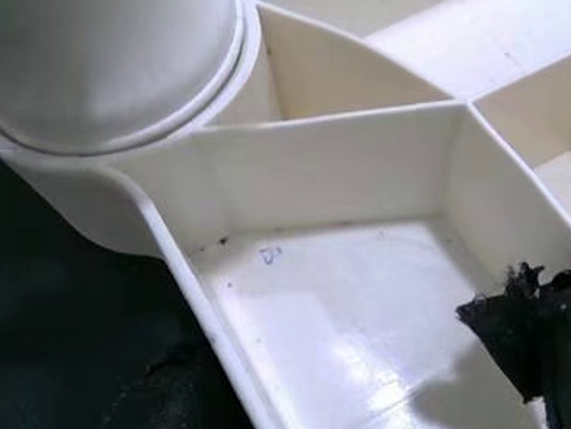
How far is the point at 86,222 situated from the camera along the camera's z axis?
12.0cm

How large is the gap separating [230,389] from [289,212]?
0.050 m

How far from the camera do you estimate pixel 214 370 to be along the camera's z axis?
8.5 centimetres

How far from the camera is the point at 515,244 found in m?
0.112

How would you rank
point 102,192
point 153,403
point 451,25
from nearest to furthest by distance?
point 153,403, point 102,192, point 451,25

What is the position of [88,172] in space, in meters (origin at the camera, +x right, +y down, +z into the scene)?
(-0.031, -0.007, 0.103)

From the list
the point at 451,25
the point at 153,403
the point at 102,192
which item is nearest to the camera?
the point at 153,403

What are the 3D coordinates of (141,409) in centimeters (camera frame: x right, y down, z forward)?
(-1.7, 2.4, 7.6)

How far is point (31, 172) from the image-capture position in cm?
10.5

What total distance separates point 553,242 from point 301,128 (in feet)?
0.151

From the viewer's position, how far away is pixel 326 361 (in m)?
0.120

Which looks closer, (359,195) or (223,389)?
(223,389)

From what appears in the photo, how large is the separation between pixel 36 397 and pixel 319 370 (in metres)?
0.055

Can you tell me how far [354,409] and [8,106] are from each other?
0.078m

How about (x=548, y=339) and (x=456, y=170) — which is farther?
(x=456, y=170)

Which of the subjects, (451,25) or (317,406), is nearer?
(317,406)

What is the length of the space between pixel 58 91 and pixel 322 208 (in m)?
0.055

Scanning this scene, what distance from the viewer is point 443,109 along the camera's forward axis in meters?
0.109

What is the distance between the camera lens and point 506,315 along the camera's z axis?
9.4cm

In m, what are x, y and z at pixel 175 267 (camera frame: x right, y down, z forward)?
(-0.016, 0.008, 0.095)

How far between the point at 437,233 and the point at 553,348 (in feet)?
0.158

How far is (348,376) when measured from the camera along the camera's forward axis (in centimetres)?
11.8

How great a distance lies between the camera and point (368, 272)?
0.129 metres
